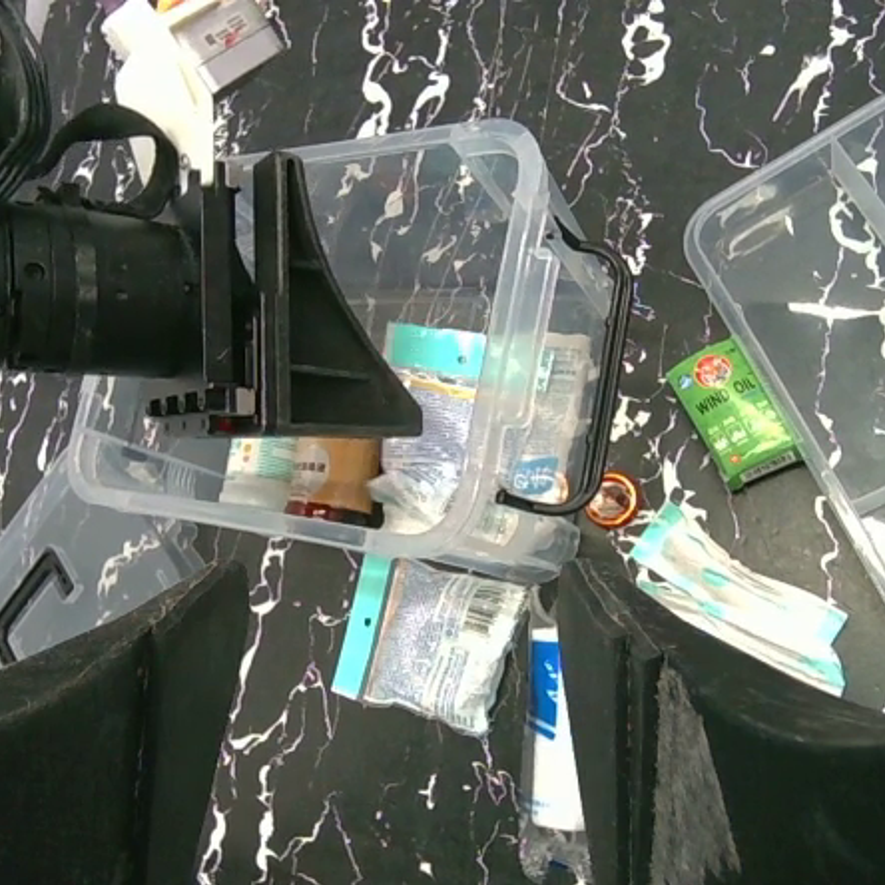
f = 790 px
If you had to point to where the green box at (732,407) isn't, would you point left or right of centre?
left
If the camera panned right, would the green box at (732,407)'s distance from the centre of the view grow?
no
